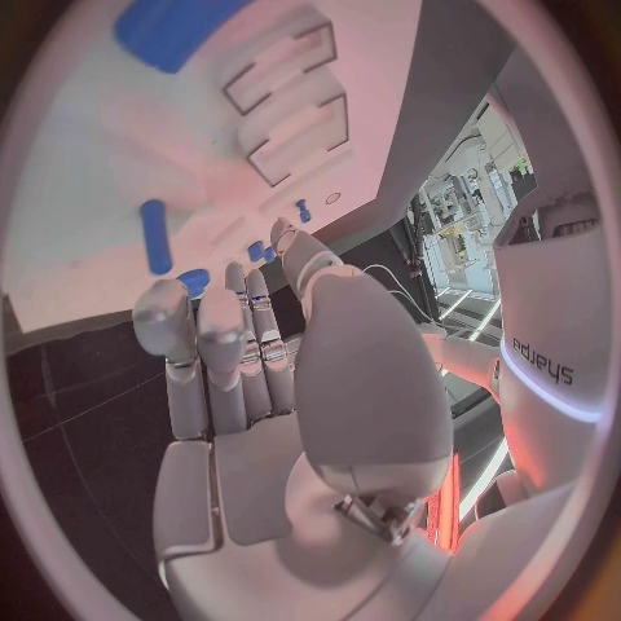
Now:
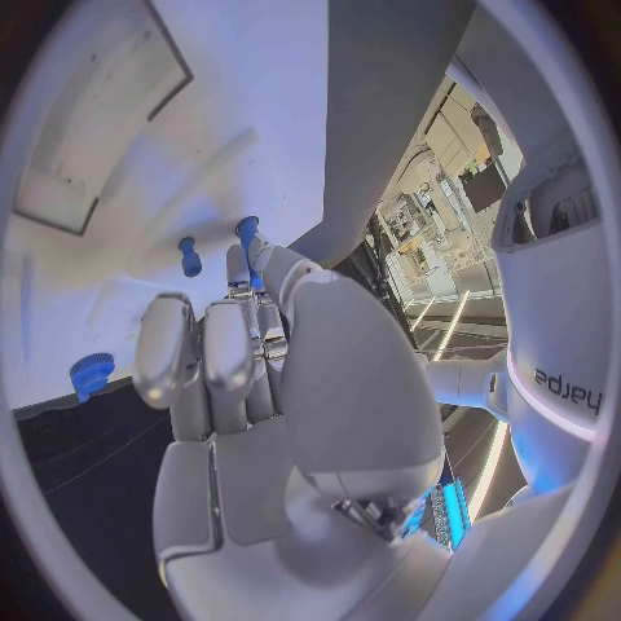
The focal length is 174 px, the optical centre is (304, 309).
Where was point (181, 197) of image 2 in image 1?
[307, 179]
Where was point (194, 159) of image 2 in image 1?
[320, 163]
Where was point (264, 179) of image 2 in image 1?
[347, 173]
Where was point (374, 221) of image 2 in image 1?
[416, 201]
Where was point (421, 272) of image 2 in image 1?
[459, 261]
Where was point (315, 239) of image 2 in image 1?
[363, 214]
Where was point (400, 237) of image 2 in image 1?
[443, 219]
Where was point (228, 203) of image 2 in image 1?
[325, 185]
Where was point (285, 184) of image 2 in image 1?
[357, 176]
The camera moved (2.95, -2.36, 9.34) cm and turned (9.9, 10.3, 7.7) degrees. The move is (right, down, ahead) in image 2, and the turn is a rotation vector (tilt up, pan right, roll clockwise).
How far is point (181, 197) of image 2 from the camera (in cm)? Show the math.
Match in image 1: (307, 179)
Lens distortion: too large to triangulate
Depth ~ 7.5 cm
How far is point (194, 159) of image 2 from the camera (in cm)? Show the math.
Match in image 1: (320, 163)
Lens distortion: too large to triangulate
Depth ~ 6.4 cm
